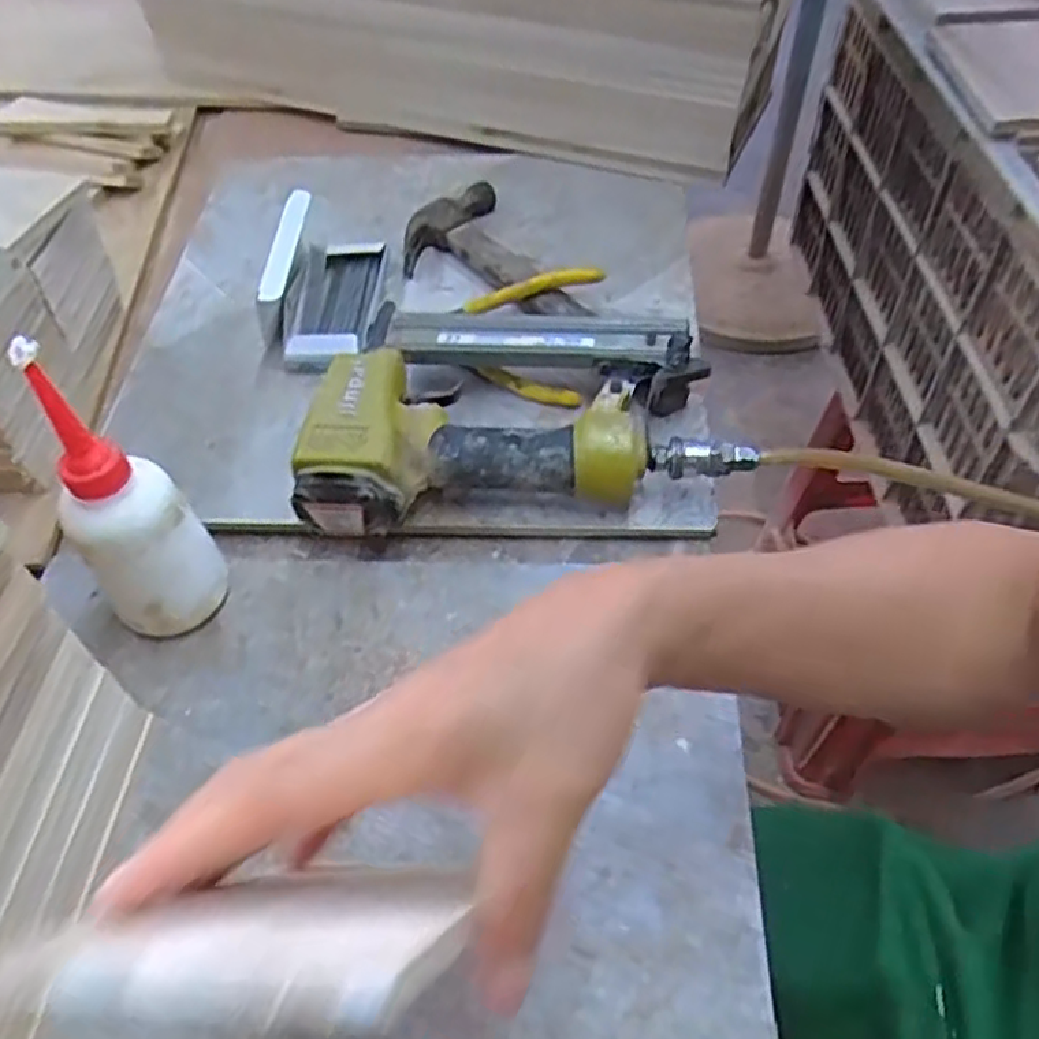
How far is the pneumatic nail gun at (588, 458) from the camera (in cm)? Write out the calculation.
Opposite edges: (292, 505), (761, 455)
Real size ≈ 29.5 cm
Apparent size = √((761 - 292)² + (505 - 455)²) = 472 px
Focal length ≈ 850 px
Depth = focal length · real size / apparent size = 850 · 29.5 / 472 = 53.1 cm
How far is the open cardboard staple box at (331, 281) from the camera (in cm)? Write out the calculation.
Opposite edges: (311, 195), (264, 339)
Real size ≈ 10.7 cm
Apparent size = √((311 - 264)² + (339 - 195)²) = 151 px
Depth = focal length · real size / apparent size = 850 · 10.7 / 151 = 60.2 cm
